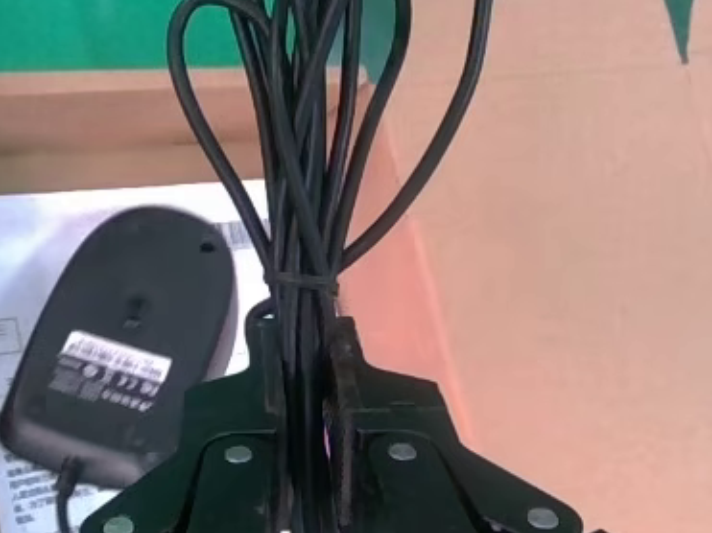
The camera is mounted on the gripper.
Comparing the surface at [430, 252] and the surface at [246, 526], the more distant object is the surface at [430, 252].
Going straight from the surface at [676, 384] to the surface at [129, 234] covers 23.6 cm.
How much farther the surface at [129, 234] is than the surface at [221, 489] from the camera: 18.3 cm.
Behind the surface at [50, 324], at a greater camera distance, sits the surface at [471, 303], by 4.8 cm.
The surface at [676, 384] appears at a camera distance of 36.8 cm.
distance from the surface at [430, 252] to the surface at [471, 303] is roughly 2.5 cm
